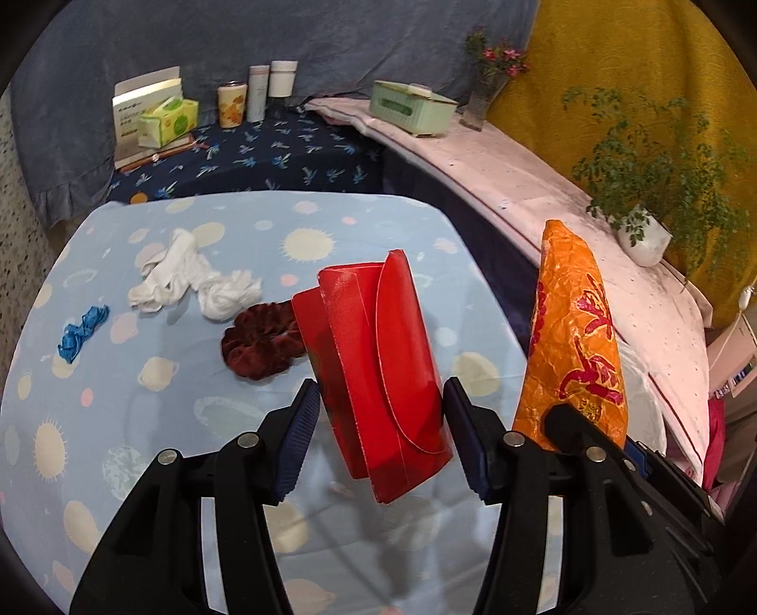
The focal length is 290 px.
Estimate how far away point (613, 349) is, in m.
0.102
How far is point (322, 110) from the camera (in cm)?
72.7
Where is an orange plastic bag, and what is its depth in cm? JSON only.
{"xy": [574, 359], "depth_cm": 10.6}
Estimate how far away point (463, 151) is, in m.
0.654
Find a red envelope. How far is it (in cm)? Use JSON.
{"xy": [361, 323], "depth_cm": 9.4}
